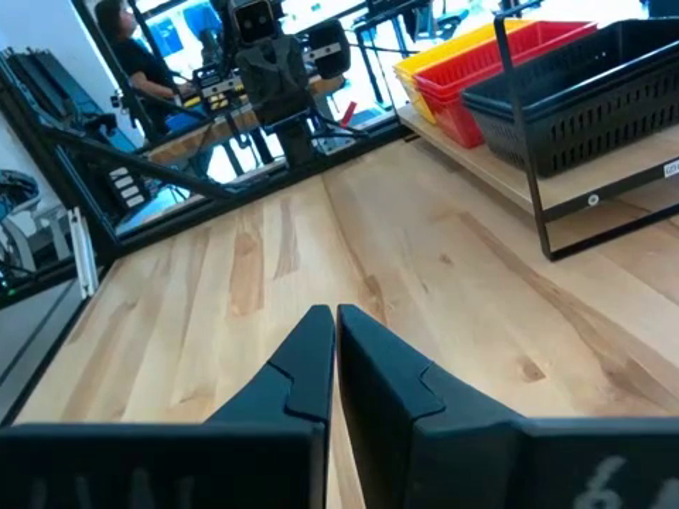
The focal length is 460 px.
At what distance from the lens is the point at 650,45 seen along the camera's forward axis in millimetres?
400

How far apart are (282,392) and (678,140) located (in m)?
0.398

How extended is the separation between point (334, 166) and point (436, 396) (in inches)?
27.68

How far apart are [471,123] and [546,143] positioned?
132mm

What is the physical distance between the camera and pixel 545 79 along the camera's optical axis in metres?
0.431

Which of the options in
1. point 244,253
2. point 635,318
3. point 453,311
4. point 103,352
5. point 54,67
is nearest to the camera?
point 635,318

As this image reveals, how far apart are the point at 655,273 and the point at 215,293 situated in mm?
404

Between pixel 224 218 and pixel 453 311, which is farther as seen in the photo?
pixel 224 218

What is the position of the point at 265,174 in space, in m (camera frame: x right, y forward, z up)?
(-0.128, 0.783, 0.137)

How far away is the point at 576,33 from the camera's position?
42.5 centimetres

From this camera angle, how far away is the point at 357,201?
598 millimetres

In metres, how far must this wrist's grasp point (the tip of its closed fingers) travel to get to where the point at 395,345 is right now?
0.027

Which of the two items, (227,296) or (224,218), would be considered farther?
(224,218)

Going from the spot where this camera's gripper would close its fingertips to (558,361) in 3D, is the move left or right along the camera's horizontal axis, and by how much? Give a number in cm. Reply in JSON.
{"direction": "right", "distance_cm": 12.9}

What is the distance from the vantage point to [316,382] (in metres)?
0.069

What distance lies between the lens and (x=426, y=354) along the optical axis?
0.327 m

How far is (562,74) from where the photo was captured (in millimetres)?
433

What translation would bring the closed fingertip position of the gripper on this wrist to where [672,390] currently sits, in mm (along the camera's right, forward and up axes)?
(168, 138, -51)

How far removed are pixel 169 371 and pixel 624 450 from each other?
43.2cm

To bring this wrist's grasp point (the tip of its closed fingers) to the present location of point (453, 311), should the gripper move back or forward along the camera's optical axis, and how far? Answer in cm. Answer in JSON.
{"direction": "forward", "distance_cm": 24.4}

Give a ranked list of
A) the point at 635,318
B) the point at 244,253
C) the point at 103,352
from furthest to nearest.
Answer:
the point at 244,253
the point at 103,352
the point at 635,318

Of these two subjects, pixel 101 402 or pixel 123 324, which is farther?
pixel 123 324

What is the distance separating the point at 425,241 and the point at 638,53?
237 mm

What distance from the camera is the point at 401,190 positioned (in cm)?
57.8

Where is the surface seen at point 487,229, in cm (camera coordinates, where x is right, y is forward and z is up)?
(13.4, 43.4, 2.3)

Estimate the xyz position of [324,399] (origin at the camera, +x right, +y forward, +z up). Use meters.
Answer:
(-0.002, 0.064, -0.020)

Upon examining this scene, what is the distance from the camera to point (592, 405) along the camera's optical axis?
25.5 centimetres
